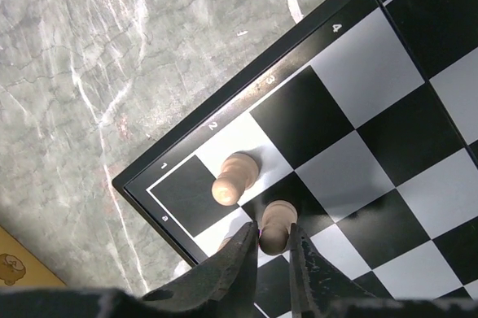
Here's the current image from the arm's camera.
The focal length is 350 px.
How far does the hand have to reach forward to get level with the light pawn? Around 0.2 inches to go.
